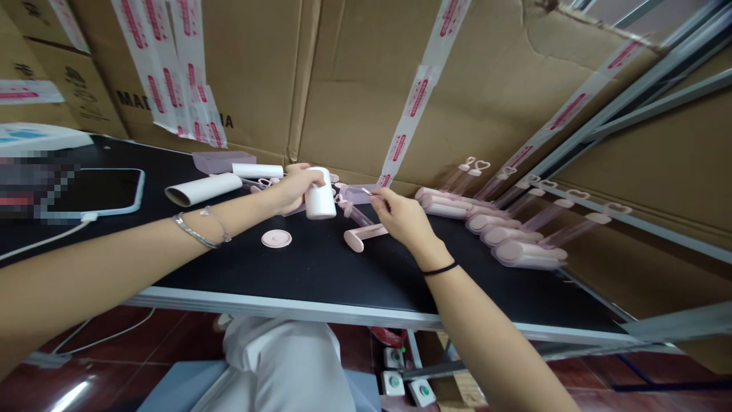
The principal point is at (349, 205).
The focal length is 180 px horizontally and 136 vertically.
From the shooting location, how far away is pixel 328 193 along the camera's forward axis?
0.890 feet

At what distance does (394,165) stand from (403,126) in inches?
4.63

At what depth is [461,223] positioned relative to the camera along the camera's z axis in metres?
0.469

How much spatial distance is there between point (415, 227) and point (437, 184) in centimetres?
34.6

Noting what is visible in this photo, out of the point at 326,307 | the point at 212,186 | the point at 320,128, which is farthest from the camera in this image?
the point at 320,128

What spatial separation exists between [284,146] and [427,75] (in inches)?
13.95

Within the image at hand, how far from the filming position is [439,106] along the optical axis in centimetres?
38.9

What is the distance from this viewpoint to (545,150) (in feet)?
1.473

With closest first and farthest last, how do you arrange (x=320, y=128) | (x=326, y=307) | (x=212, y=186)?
(x=326, y=307)
(x=212, y=186)
(x=320, y=128)

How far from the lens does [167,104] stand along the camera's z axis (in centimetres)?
38.6

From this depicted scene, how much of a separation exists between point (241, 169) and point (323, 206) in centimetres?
23.7

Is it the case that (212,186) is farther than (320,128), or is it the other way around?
(320,128)

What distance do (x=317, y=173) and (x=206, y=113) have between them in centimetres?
37.9

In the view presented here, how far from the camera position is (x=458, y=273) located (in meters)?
0.214

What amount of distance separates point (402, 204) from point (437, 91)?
34.9 centimetres

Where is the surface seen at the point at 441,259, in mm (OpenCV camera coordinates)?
(111, 87, 219)

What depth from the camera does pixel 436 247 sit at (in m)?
0.228

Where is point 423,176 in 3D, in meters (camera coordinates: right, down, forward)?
(0.202, -0.103, 0.500)

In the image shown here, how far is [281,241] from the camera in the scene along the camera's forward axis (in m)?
0.257

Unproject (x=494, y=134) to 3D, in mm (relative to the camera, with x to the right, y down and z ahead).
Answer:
(338, -219, 428)

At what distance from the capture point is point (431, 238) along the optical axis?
233 millimetres

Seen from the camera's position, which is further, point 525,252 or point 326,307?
point 525,252
